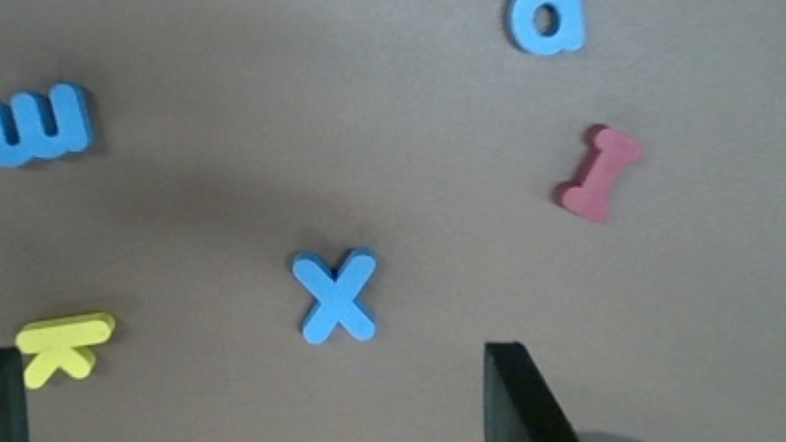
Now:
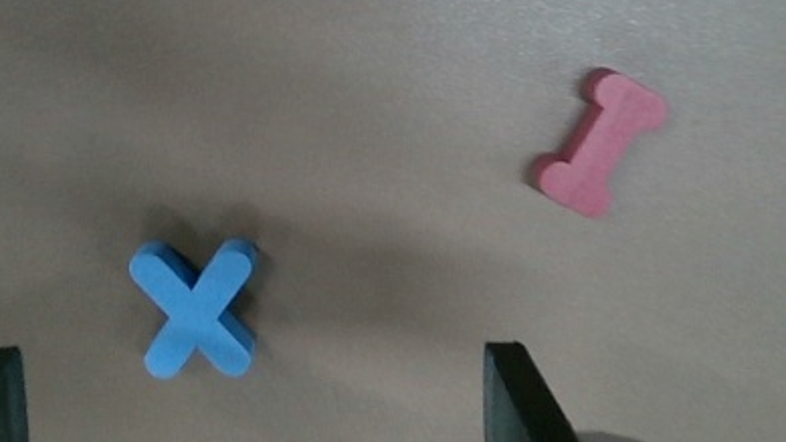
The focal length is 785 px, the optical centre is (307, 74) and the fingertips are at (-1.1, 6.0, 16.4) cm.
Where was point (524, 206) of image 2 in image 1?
[551, 217]
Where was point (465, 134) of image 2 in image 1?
[511, 170]
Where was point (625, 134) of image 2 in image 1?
[616, 167]
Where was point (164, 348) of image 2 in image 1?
[316, 323]
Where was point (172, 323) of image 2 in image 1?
[322, 306]
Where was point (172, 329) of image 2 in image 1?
[322, 310]
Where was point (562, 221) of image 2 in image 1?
[578, 226]
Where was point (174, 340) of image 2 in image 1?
[323, 317]
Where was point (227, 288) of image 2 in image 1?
[358, 280]
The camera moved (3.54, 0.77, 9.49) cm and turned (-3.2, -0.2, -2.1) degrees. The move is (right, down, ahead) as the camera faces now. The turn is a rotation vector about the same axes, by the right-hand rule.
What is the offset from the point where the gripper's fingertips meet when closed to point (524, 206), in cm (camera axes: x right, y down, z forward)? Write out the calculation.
Match in image 1: (551, 217)
Lens distortion: small, but the point shifts too little to triangulate reliably
Depth ~ 18.4 cm
Right of the camera = (x - centre x) * depth / focal length = (524 - 307) * 18.4 / 785 = 5.1 cm
Down from the camera = (y - centre y) * depth / focal length = (206 - 74) * 18.4 / 785 = 3.1 cm
Offset = (right, down, depth) - fingertips = (5.1, 3.1, 18.4) - (-1.1, 6.0, 16.4) = (6.2, -2.9, 2.0) cm
Between the fingers? no
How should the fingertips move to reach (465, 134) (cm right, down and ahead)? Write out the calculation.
Match in image 1: (511, 170)
Lens distortion: small
Without the rotation = (511, 170) rotated by (3.2, 0.2, 2.1) degrees = (510, 133)
Disparity in x = 510 - 465 = 45 px
Pixels from centre = 510 - 307 = 203 px
Depth = (focal length * move right - pixels from centre * move ahead) / disparity = (785 * 3.54 - 203 * 9.49) / 45 = (2778.9 - 1926.47) / 45 = 852.43 / 45 = 18.9 cm
Right of the camera = (x - centre x) * depth / focal length = (465 - 307) * 18.9 / 785 = 3.8 cm
Down from the camera = (y - centre y) * depth / focal length = (134 - 74) * 18.9 / 785 = 1.4 cm
Offset = (right, down, depth) - fingertips = (3.8, 1.4, 18.9) - (-1.1, 6.0, 16.4) = (4.9, -4.6, 2.5) cm
Between the fingers? no
